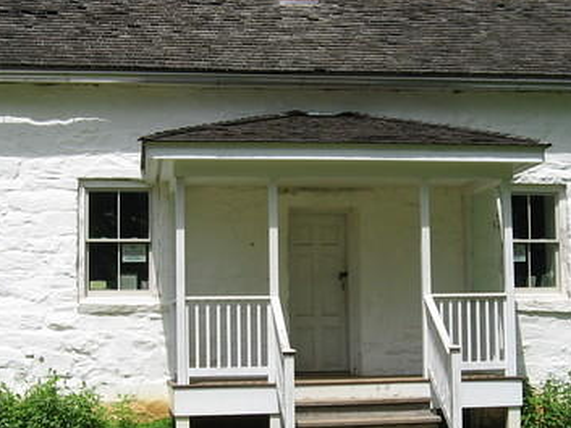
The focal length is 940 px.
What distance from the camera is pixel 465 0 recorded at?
14287 mm

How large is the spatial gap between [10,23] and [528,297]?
754 centimetres

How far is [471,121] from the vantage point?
1226cm

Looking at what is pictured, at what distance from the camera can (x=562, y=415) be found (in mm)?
11188

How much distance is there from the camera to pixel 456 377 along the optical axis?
962cm

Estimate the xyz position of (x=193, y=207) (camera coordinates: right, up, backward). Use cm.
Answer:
(-115, 8, -1167)

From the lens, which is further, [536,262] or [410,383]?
[536,262]

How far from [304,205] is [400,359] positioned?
2.33 meters

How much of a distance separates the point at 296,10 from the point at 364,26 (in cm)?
103

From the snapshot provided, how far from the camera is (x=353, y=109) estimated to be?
12.2m

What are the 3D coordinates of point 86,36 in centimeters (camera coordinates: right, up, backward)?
(-255, 228, -1212)

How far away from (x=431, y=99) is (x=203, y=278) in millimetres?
3778

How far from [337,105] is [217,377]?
12.7 feet

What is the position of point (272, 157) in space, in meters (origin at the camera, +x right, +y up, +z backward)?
(-0.14, 0.61, -10.10)

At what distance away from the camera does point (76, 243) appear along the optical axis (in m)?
11.4

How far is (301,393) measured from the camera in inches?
401

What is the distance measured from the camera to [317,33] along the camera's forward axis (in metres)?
12.9

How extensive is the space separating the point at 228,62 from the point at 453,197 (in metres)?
3.40

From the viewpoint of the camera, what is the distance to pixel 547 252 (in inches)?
486
